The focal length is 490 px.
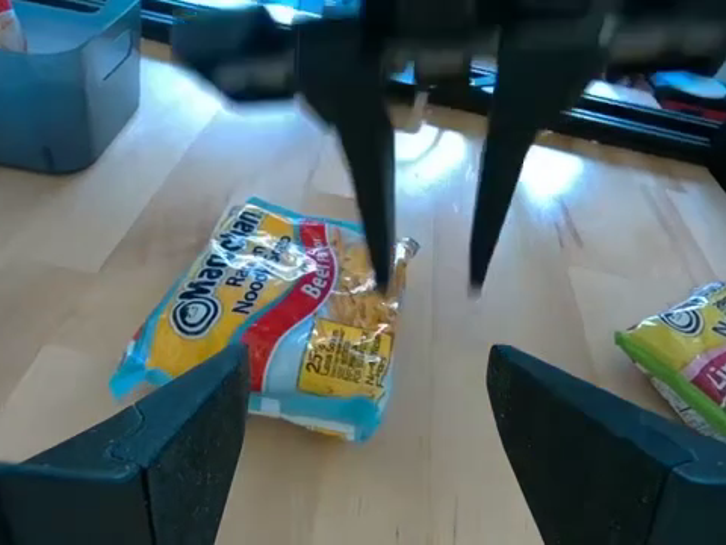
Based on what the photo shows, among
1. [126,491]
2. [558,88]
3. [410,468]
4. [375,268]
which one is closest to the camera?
[126,491]

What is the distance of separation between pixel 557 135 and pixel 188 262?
0.396 m

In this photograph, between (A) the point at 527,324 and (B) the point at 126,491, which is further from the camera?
(A) the point at 527,324

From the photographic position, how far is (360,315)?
228 mm

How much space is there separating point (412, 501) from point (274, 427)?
0.068m

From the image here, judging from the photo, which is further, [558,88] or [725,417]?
[725,417]

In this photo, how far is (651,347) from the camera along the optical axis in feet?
0.870

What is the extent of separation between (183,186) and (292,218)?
10.0cm

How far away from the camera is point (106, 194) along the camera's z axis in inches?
12.08

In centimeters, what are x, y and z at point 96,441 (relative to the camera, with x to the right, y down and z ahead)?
(-3.5, 2.2, 6.0)

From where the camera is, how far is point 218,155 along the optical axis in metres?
0.363

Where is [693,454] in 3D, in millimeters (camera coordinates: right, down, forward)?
(41, 23, 64)

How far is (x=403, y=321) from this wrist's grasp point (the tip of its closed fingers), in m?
0.176

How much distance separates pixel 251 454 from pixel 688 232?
397mm

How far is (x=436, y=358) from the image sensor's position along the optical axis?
10.62 inches

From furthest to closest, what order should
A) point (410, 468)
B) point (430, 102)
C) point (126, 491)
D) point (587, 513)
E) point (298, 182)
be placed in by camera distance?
point (430, 102) > point (298, 182) > point (410, 468) > point (587, 513) > point (126, 491)

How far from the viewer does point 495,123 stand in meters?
0.160

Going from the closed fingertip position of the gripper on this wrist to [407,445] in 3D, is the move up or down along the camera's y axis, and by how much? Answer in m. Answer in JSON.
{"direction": "down", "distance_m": 0.060}

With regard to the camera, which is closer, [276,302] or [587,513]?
[587,513]

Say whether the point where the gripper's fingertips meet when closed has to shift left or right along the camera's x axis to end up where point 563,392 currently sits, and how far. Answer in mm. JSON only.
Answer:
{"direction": "right", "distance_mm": 32}

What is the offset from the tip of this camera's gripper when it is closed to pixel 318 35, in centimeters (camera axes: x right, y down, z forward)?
(-1.6, -10.0, 5.5)

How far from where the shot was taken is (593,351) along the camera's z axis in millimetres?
299

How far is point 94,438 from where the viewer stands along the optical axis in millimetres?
61

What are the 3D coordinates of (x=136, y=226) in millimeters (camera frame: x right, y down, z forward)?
(-140, -29, 292)

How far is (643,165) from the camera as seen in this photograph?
0.497m

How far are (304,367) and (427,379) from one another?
0.081m

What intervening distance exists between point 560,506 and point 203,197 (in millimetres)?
294
